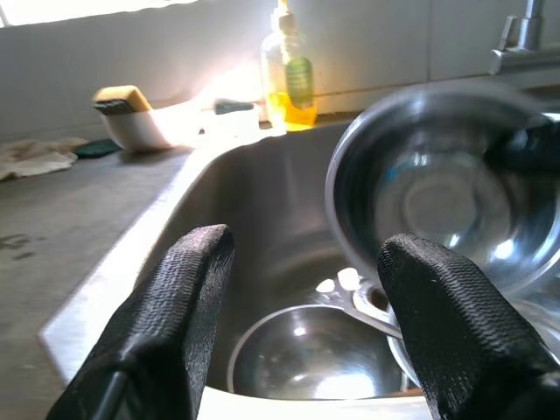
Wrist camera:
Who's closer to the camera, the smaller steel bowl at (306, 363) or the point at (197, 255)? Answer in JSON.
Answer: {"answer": "point at (197, 255)"}
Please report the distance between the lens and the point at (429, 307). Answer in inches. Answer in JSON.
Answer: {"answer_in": 2.9}
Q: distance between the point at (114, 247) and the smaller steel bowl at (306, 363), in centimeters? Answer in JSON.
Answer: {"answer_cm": 19.1}
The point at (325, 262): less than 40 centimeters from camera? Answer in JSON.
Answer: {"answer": false}
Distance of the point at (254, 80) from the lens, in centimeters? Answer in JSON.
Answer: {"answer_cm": 55.3}
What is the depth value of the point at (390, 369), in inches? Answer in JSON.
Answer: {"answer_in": 11.7}
